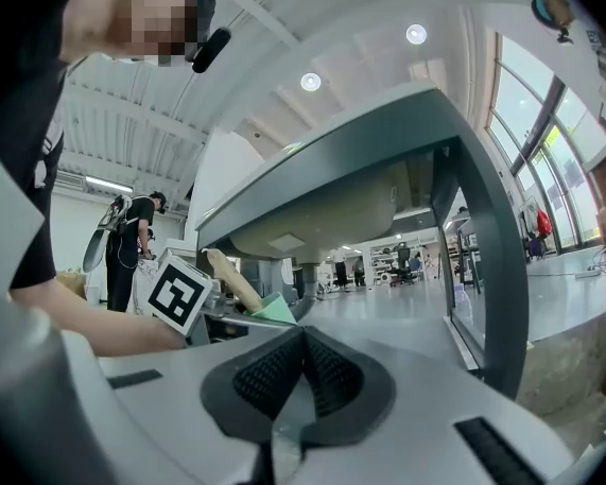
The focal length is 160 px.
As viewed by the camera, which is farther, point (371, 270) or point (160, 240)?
point (371, 270)

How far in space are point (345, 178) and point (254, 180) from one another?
0.190 metres

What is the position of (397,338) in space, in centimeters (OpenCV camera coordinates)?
(20.3, 20.5, 28.2)

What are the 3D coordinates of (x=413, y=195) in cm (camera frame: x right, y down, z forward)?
(27.5, -12.0, 34.8)

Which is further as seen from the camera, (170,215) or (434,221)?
(170,215)

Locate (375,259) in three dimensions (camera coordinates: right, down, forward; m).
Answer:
(2.921, 0.674, 6.133)

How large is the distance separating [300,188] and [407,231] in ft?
1.300

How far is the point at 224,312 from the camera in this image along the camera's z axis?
7.14 inches

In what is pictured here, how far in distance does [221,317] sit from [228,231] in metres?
0.216

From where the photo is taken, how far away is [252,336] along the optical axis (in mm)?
165

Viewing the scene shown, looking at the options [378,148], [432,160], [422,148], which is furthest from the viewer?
[432,160]

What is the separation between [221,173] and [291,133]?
560.4 centimetres

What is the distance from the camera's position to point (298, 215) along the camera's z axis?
299 millimetres

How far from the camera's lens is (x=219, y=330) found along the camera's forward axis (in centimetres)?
16.2

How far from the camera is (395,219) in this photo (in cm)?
45.6

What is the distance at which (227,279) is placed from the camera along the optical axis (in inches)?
8.60

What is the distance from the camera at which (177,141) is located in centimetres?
214.6

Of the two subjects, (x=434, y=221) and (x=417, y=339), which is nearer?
(x=417, y=339)

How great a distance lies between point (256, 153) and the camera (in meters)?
3.776

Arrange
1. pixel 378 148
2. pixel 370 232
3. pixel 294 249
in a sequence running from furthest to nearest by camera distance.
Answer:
pixel 294 249, pixel 370 232, pixel 378 148

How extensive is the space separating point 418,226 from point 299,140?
41.2 centimetres

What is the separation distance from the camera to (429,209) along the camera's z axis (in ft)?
1.298

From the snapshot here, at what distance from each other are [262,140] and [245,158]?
353.7 centimetres
